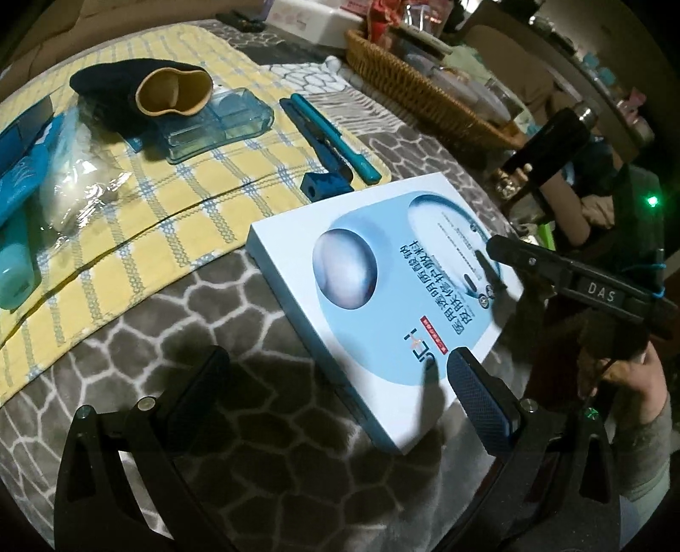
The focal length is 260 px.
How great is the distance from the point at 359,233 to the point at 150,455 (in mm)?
139

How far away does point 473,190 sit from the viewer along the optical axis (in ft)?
0.91

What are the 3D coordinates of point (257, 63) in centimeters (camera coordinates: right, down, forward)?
(-10.5, -27.9, 25.2)

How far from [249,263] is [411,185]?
133 millimetres

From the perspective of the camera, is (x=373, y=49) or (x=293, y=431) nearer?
(x=293, y=431)

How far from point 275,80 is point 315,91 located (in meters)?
0.05

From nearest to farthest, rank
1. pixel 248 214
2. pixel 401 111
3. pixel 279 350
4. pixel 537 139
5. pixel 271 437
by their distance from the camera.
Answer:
pixel 271 437 < pixel 279 350 < pixel 248 214 < pixel 401 111 < pixel 537 139

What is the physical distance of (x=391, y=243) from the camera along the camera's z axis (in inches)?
5.99

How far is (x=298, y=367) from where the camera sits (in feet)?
0.40

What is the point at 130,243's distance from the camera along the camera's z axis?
0.11 m

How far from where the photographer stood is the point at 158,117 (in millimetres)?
114

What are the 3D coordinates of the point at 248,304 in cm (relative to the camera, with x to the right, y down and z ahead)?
(-4.4, 1.5, 12.6)

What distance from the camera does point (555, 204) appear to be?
755mm

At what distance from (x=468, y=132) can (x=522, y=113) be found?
111.4 centimetres

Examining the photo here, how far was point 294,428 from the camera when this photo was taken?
4.18 inches

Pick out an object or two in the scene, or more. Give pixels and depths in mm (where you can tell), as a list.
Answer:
- yellow checked cloth (179, 178): 141 mm
- small blue block (323, 185): 169 mm
- flat white-and-blue box (383, 297): 132 mm
- plastic bag (77, 170)
- clear blue case (217, 123)

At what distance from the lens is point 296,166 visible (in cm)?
18.1

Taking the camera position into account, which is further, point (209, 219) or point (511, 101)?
point (511, 101)
